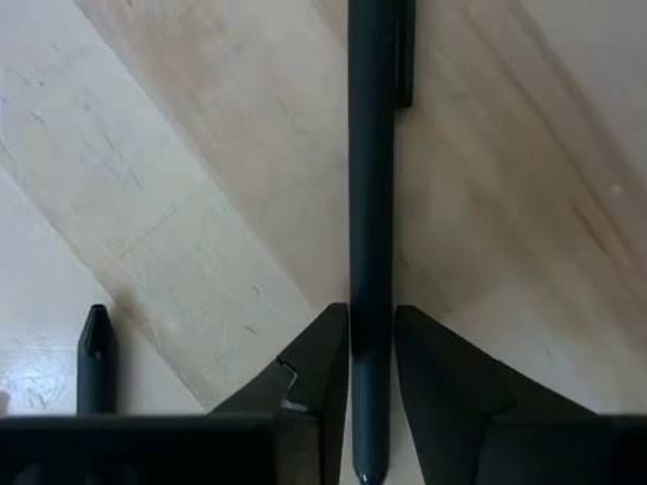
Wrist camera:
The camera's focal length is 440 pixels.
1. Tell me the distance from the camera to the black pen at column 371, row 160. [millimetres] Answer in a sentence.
The black pen at column 371, row 160 is at a depth of 98 mm.
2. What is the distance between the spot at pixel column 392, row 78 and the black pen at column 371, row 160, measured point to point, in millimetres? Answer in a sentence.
The 3D distance between the spot at pixel column 392, row 78 and the black pen at column 371, row 160 comes to 18 mm.
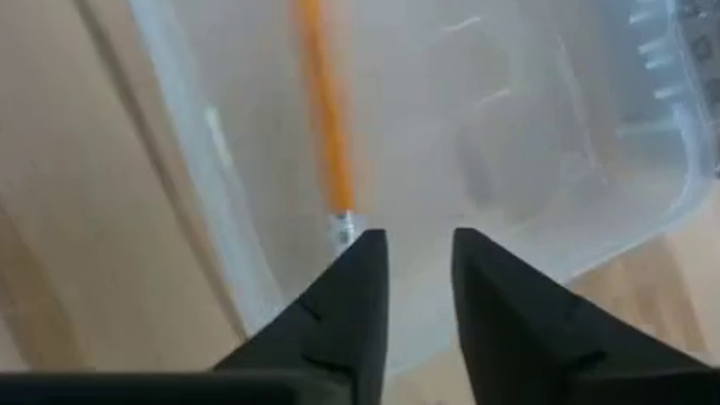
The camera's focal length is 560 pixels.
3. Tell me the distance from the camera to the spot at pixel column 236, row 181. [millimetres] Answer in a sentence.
The spot at pixel column 236, row 181 is at a depth of 145 mm.
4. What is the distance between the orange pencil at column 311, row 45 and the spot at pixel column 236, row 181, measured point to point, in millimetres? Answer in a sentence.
The 3D distance between the orange pencil at column 311, row 45 and the spot at pixel column 236, row 181 comes to 43 mm.
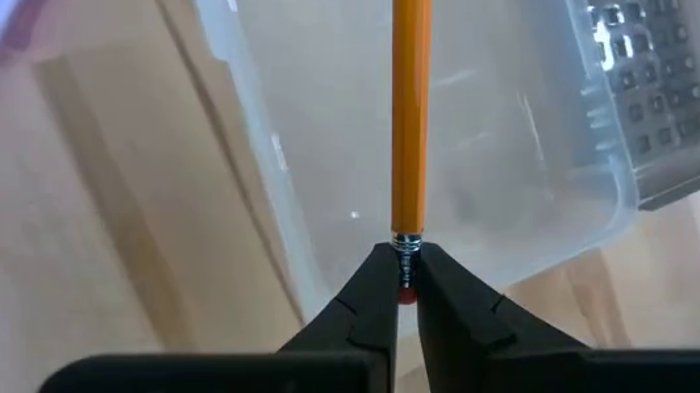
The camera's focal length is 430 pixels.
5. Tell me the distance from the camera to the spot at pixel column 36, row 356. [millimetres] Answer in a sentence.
The spot at pixel column 36, row 356 is at a depth of 134 mm.
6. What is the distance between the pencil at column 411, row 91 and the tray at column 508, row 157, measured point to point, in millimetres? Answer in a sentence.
The 3D distance between the pencil at column 411, row 91 and the tray at column 508, row 157 comes to 123 mm.
